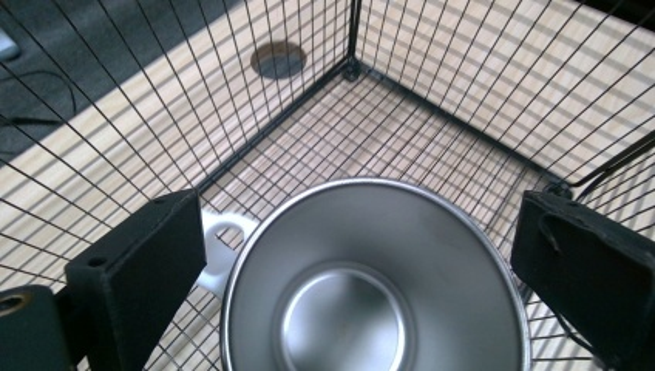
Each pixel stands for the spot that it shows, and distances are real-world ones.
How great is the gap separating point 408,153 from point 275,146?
0.100m

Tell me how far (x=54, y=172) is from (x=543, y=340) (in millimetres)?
345

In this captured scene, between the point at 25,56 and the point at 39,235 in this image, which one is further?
the point at 25,56

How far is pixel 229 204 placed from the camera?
0.231 meters

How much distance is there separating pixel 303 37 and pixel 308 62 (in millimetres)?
35

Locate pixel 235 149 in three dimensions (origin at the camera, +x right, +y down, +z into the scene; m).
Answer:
(-0.070, -0.028, 0.254)

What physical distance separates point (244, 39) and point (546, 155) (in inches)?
10.81

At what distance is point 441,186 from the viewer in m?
0.236

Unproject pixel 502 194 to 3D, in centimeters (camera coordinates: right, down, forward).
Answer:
(12.3, 0.6, 23.5)

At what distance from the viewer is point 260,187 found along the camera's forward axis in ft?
0.778

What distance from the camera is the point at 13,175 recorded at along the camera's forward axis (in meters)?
0.242

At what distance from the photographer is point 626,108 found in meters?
0.277

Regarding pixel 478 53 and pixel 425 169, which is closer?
pixel 425 169

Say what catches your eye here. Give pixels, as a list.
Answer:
- white handle (217, 241)
- steel cup (363, 279)
- black wire basket (431, 70)

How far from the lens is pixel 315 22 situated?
12.83 inches

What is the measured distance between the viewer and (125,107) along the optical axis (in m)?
0.273

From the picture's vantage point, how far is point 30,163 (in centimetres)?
24.8

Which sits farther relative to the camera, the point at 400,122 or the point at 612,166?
the point at 400,122
